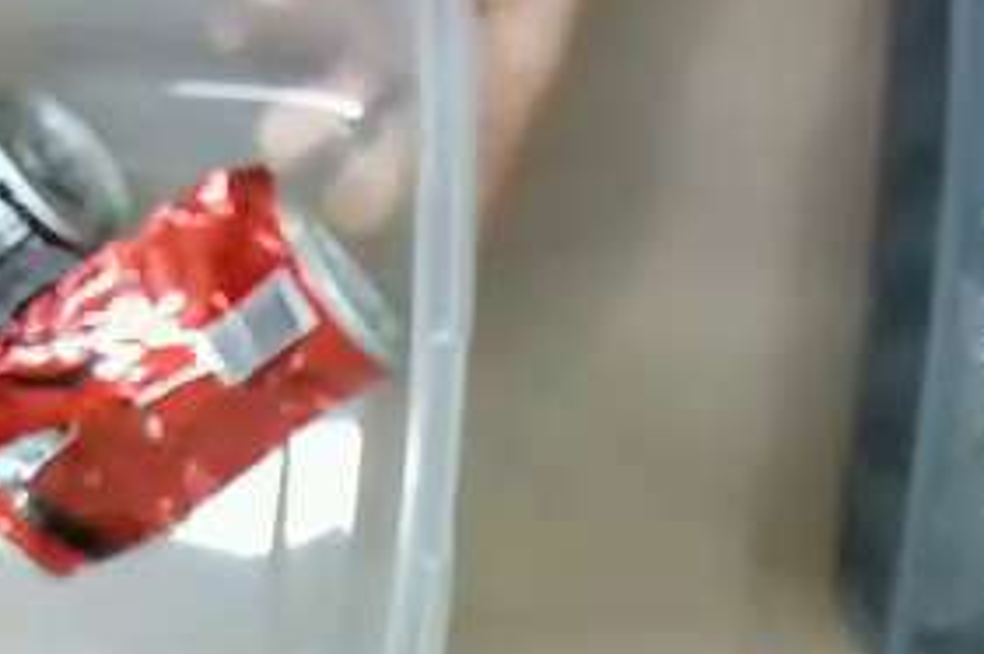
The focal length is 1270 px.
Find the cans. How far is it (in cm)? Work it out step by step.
Pixel: (169, 358)
Edge pixels: (79, 269), (234, 481)
Size in the image = √((234 - 79)² + (481 - 269)²) = 263 px
Real size ≈ 5.5 cm
Distance = focal length · real size / size in the image = 1270 · 5.5 / 263 = 26.6 cm
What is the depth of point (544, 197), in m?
0.39
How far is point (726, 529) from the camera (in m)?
0.38
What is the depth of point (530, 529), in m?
0.39
